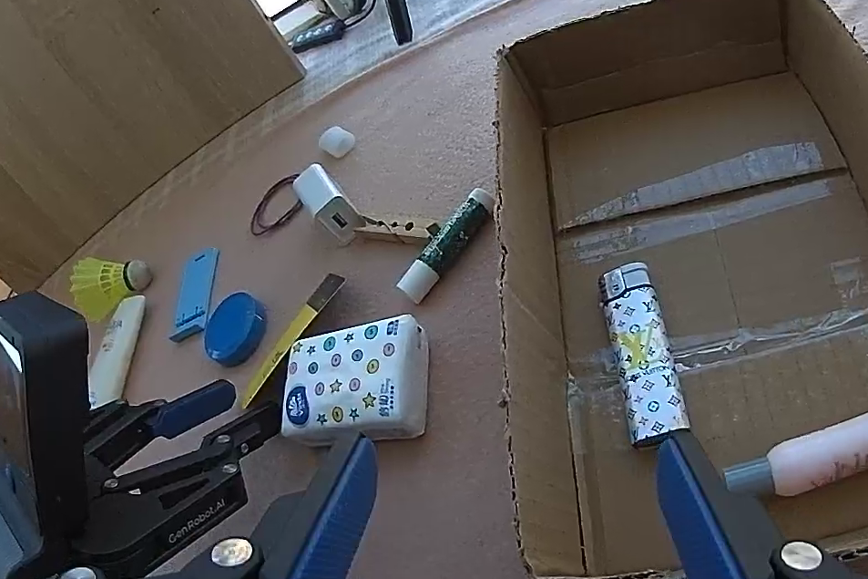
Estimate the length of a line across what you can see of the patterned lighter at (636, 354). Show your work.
Actual span ~ 2.2 cm
Edges: (615, 359), (669, 348)
Apparent span = sqrt((669 - 615)**2 + (359 - 348)**2) = 55 px
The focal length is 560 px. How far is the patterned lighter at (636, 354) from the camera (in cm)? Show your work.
Depth = focal length * actual span / apparent span = 560 * 2.2 / 55 = 22.4 cm
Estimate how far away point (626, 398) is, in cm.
21.6
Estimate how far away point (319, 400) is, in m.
0.26
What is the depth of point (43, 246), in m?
0.54
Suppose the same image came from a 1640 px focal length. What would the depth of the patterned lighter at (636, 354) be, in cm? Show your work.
Depth = focal length * actual span / apparent span = 1640 * 2.2 / 55 = 65.6 cm
